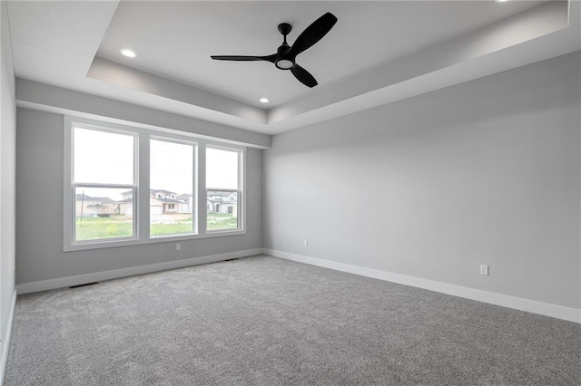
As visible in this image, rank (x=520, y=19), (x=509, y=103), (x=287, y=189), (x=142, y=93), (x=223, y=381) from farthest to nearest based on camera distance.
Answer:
(x=287, y=189)
(x=142, y=93)
(x=509, y=103)
(x=520, y=19)
(x=223, y=381)

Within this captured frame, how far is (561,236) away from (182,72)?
4.81 metres

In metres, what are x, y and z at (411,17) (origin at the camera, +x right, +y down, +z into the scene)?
(1.16, -1.68, 2.82)

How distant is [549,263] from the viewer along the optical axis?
3.09 meters

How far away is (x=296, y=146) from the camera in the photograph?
19.4 feet

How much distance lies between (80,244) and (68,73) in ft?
7.47

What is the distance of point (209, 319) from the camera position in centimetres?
295

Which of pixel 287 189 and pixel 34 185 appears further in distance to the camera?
pixel 287 189

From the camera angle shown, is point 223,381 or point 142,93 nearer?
point 223,381

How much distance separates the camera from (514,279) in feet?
10.8

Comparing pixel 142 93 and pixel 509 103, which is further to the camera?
pixel 142 93

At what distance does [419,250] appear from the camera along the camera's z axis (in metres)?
4.10

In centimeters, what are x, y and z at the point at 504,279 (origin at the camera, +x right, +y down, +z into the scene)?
(243, 98, 336)

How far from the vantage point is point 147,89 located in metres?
3.99

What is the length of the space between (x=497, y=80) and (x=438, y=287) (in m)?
2.64

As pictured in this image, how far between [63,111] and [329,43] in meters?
3.57

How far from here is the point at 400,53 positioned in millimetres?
3471

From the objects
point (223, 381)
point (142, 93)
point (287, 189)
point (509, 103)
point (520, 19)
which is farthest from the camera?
point (287, 189)

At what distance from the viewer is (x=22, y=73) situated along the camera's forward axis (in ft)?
11.1

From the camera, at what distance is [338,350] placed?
234cm

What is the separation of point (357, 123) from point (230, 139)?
2.41 meters

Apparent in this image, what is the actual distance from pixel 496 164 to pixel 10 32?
16.4ft

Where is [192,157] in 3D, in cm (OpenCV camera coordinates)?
(-184, -68, 559)
